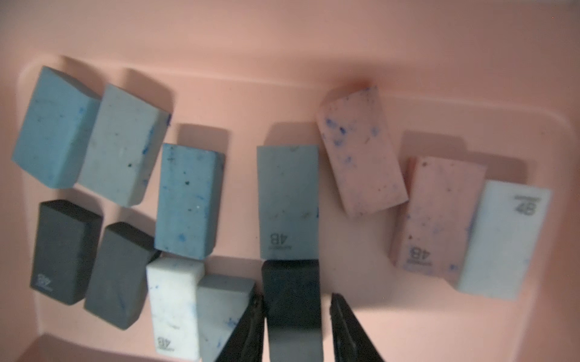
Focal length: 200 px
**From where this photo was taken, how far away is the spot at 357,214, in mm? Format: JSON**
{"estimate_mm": 83}

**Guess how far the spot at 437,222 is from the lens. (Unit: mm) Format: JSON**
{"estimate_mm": 81}

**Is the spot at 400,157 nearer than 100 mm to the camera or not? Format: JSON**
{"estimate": true}

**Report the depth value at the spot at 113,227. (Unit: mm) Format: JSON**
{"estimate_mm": 96}

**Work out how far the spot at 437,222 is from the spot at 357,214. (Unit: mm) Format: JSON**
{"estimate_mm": 32}

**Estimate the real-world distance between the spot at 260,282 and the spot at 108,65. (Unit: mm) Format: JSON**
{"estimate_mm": 117}

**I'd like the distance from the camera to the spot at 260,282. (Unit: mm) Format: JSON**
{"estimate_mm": 99}

